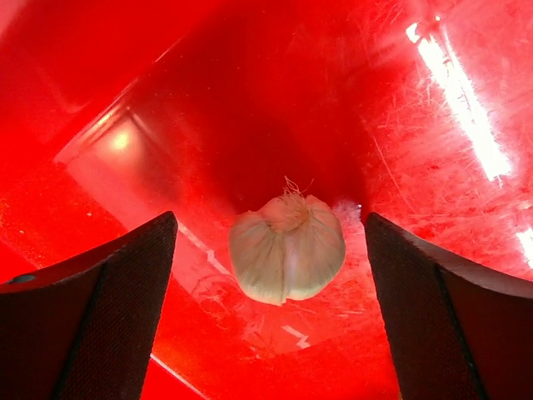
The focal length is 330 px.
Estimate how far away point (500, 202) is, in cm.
13.5
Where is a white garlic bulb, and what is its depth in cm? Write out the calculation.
Pixel: (287, 247)
Edges: (257, 210), (319, 293)
Span in pixels = √((319 − 257)² + (293 − 210)²) = 104 px
True span ≈ 4.3 cm
Depth = focal length × true span / span in pixels = 330 × 4.3 / 104 = 13.6 cm
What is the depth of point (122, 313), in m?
0.098
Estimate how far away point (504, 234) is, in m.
0.142
